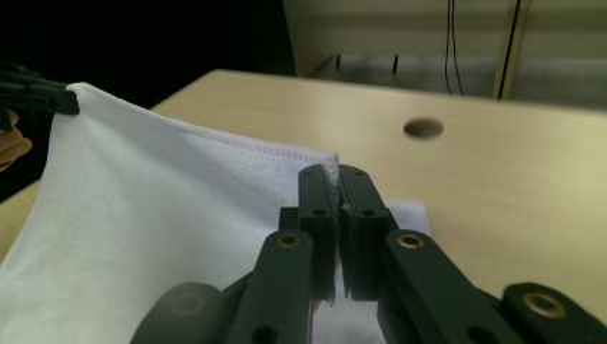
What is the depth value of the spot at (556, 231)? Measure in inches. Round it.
10
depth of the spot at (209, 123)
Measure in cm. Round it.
56
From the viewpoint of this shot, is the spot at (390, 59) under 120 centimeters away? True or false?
False
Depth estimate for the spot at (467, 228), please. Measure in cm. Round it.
28
